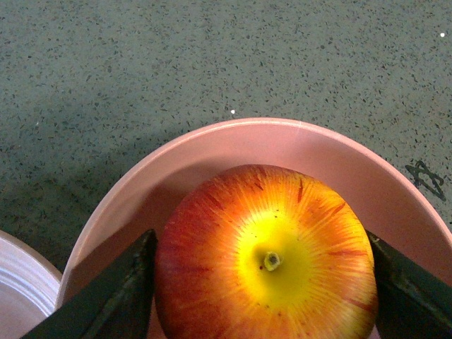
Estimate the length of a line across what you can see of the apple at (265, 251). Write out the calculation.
Real size ≈ 6.1 cm
Endpoints: (157, 251), (371, 251)
Apparent size = 371 - 157 = 214 px
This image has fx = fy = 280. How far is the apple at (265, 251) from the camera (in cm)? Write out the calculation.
Depth = focal length · real size / apparent size = 280 · 6.1 / 214 = 8.0 cm
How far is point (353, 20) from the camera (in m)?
0.217
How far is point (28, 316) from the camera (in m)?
0.110
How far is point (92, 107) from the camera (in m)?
0.169
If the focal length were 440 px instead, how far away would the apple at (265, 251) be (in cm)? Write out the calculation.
Depth = focal length · real size / apparent size = 440 · 6.1 / 214 = 12.5 cm
